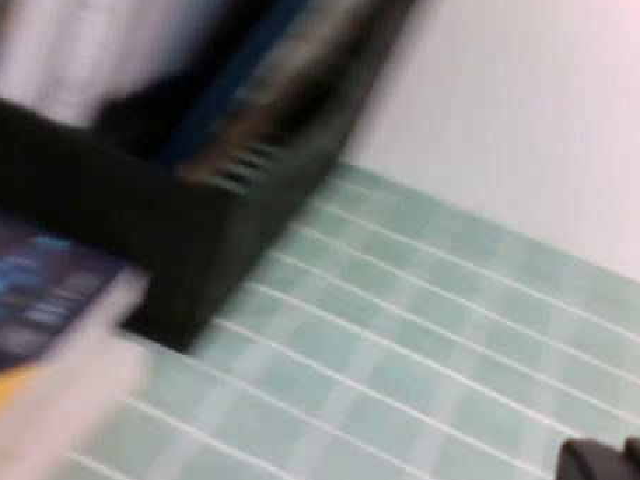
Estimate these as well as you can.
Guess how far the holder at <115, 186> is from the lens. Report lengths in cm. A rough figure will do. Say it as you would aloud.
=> thirty-three centimetres
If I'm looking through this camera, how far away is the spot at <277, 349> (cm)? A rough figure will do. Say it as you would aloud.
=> thirty-nine centimetres
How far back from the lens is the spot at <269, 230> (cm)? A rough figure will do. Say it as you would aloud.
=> forty-two centimetres
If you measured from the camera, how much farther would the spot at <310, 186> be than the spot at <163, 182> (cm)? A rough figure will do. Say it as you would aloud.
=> sixteen centimetres
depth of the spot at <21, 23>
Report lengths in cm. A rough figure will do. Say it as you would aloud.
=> thirty-three centimetres
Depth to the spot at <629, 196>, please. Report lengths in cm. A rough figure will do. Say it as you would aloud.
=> fifty-three centimetres
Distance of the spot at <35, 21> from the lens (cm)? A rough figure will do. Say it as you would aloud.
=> thirty-three centimetres
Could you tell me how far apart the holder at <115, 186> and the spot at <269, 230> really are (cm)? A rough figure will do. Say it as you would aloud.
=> eleven centimetres
